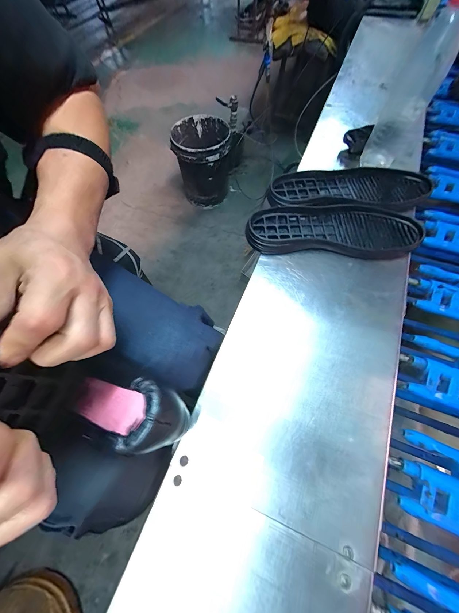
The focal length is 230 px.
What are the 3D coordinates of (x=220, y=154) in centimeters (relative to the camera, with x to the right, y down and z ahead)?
(-4.8, -81.4, 121.9)

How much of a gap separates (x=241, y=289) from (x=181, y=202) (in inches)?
33.17

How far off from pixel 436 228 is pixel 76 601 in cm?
147.5

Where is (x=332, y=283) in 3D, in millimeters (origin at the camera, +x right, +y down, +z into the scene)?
(164, -36, 360)

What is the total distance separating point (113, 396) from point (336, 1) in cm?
184.2

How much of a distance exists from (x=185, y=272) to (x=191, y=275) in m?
0.042

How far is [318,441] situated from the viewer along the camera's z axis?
0.271 meters

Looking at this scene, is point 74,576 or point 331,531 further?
point 74,576

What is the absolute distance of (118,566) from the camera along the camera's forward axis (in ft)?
2.628

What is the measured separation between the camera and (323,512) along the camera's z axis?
0.245 m

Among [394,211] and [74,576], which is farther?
[74,576]

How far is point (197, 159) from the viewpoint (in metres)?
1.169

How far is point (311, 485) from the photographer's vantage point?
255 mm

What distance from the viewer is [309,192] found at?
43.8 centimetres

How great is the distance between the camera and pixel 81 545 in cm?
83.1

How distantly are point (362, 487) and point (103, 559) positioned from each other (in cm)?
107.3

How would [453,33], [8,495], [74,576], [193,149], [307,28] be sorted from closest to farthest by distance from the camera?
1. [8,495]
2. [453,33]
3. [74,576]
4. [193,149]
5. [307,28]

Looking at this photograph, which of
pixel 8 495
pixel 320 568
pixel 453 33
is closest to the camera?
pixel 8 495

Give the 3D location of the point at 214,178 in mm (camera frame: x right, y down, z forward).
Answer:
(-89, -770, 1367)

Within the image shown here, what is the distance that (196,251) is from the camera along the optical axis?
128.8cm

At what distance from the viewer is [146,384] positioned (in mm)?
214

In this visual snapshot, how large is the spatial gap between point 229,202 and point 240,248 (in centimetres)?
45.9

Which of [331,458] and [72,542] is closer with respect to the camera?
[331,458]
